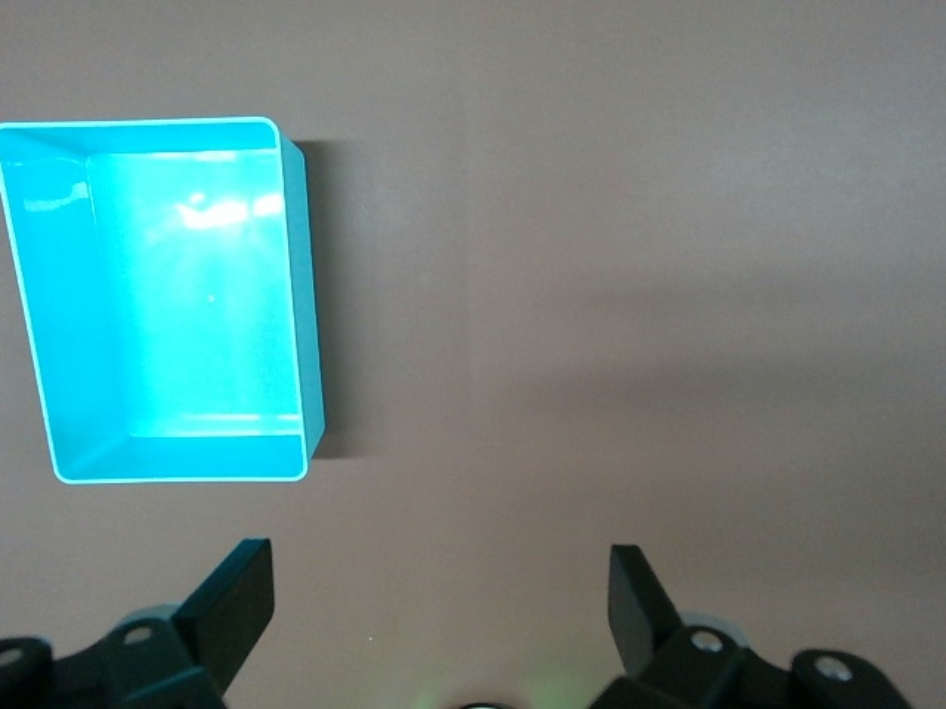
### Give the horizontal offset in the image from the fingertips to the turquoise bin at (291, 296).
It's 0.155 meters to the left.

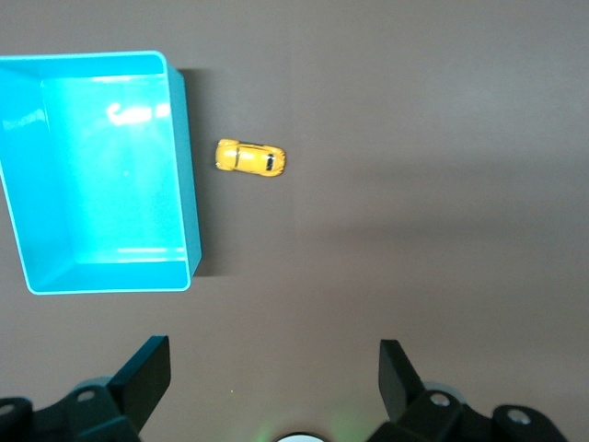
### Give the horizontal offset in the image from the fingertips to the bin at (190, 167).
It's 0.156 meters to the left.

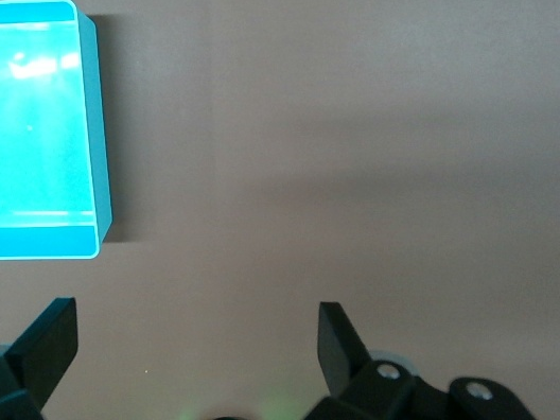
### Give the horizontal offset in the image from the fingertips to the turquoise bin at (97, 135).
It's 0.163 meters to the left.

